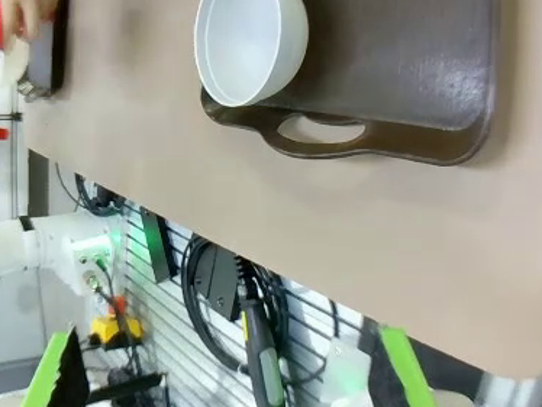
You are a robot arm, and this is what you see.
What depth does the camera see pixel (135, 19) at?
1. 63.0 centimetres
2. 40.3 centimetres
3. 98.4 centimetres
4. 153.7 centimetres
1.
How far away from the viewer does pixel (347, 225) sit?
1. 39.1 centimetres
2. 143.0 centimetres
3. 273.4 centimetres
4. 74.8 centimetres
1.
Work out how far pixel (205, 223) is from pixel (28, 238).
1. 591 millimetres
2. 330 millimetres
1.
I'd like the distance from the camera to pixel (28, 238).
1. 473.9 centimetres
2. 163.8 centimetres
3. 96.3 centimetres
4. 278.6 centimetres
3.
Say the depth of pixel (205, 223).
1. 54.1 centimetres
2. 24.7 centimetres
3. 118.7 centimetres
1.
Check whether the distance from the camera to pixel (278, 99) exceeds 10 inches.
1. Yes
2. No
1.
